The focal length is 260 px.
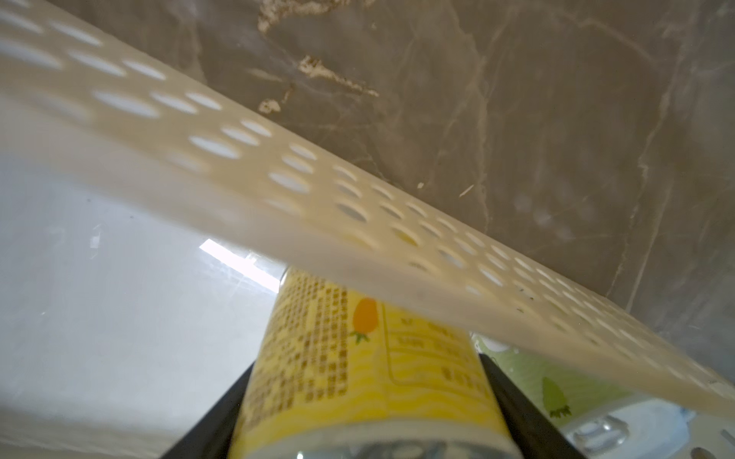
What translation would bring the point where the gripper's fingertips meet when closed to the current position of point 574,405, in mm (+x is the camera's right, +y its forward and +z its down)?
(82, 8, 19)

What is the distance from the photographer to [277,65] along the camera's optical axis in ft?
0.294

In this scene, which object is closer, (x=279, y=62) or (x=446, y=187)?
(x=279, y=62)

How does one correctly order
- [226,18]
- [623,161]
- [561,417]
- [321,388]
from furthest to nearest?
[623,161] → [561,417] → [226,18] → [321,388]

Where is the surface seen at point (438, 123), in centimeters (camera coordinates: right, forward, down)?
(2.8, 10.5, -3.8)

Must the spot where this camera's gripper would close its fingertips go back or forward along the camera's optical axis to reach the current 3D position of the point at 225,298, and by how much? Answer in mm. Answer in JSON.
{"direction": "forward", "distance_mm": 32}

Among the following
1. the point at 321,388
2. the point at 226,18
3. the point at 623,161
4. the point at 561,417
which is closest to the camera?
the point at 321,388

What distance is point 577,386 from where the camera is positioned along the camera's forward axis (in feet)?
0.347

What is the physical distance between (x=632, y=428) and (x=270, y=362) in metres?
0.160

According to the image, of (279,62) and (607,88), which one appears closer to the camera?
(279,62)

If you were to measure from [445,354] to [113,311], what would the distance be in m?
0.154

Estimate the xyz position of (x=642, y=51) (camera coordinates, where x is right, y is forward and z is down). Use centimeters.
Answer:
(11.5, 10.7, -6.7)

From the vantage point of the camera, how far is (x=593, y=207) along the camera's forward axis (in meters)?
0.135

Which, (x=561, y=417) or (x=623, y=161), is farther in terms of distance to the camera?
(x=623, y=161)

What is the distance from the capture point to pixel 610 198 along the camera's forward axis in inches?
5.31

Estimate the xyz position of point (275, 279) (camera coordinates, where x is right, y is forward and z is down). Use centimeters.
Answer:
(-4.6, 12.6, 2.6)

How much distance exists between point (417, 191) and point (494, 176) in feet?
0.121

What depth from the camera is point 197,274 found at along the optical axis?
0.393ft

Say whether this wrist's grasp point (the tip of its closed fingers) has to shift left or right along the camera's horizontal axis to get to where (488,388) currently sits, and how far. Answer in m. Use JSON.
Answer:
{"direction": "right", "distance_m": 0.029}

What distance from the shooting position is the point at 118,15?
0.078m

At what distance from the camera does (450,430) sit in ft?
0.162

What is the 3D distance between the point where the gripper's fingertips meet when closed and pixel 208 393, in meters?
0.123

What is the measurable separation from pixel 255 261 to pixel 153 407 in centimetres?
12.0

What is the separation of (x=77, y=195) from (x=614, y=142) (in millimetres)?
233

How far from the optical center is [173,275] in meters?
0.118

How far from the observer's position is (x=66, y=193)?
0.098m
